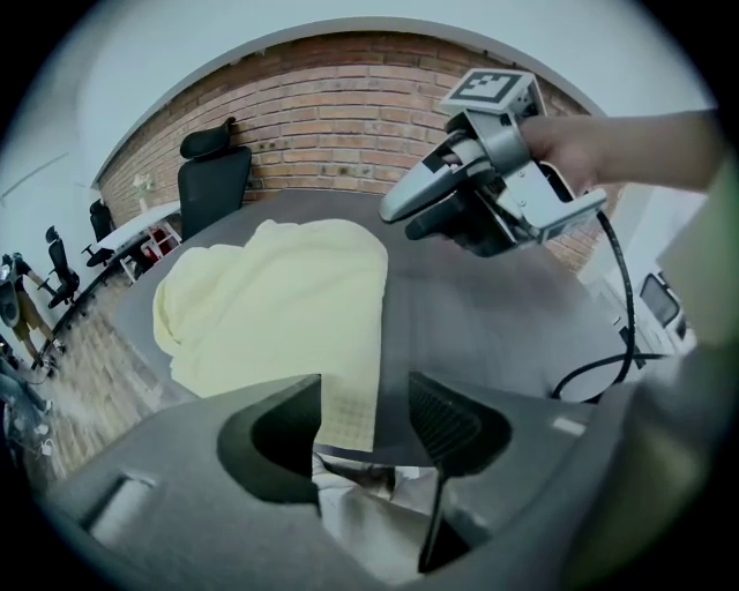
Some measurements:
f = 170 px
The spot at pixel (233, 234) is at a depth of 349 millimeters.
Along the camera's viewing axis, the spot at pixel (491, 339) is 190 millimeters out.
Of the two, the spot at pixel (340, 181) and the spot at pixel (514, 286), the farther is the spot at pixel (340, 181).
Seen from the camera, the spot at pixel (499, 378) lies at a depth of 154 millimeters.
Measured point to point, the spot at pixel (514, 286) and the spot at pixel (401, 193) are 300 millimeters apart.
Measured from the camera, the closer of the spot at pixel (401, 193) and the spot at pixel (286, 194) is the spot at pixel (401, 193).
